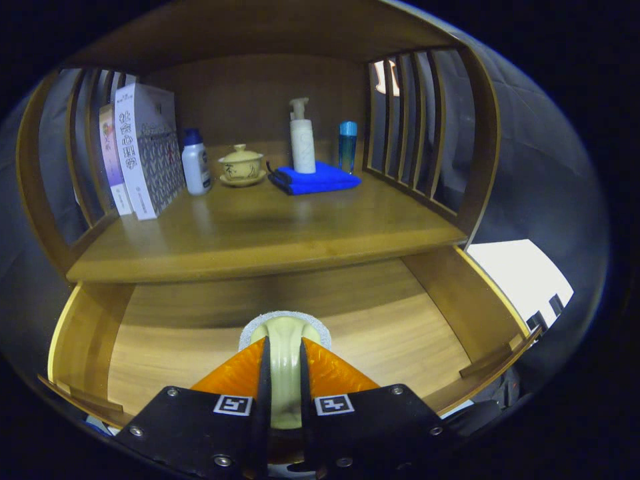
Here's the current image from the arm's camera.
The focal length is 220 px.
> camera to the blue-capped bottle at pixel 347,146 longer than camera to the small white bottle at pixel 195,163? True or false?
True.
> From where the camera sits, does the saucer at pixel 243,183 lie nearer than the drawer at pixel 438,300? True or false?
False.
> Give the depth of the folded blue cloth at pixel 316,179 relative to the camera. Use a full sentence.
In camera coordinates, the folded blue cloth at pixel 316,179 has a depth of 34.9 cm.
